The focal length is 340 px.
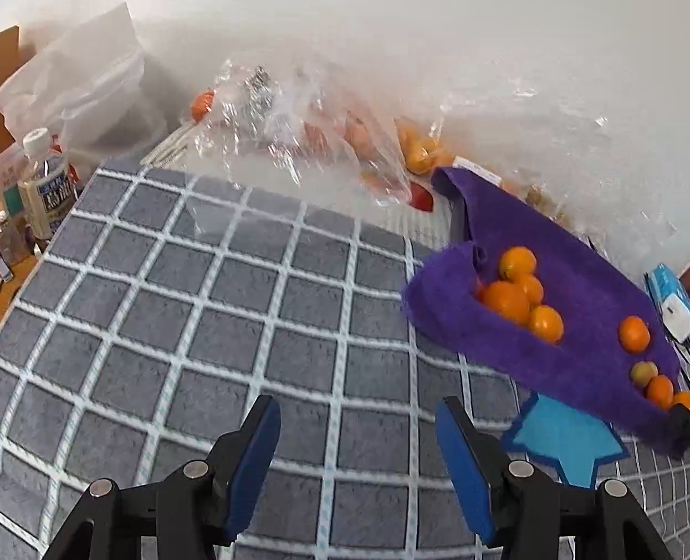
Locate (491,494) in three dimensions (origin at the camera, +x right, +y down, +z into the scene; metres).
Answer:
(0.034, 0.048, 0.061)

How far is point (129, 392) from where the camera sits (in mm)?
134

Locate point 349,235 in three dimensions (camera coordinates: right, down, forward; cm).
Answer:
(0.3, -3.2, 24.7)

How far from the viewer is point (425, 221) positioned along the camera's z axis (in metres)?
0.311

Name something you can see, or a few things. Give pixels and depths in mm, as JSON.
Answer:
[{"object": "grey checked cloth", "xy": [170, 330], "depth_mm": 164}]

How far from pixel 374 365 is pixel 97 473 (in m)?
0.156

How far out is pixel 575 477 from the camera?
17.1 centimetres

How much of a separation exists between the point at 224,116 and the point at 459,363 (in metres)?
0.253

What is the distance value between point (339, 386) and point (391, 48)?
398 mm

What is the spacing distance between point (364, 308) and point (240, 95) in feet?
0.669

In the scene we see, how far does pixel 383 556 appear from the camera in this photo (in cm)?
11.7

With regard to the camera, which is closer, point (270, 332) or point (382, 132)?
point (270, 332)

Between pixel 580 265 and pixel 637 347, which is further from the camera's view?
pixel 580 265

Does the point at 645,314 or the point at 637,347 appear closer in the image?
the point at 637,347

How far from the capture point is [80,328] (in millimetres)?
144

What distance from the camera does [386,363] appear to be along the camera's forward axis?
0.618ft

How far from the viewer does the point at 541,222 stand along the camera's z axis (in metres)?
0.334

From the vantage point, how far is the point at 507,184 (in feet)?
1.172
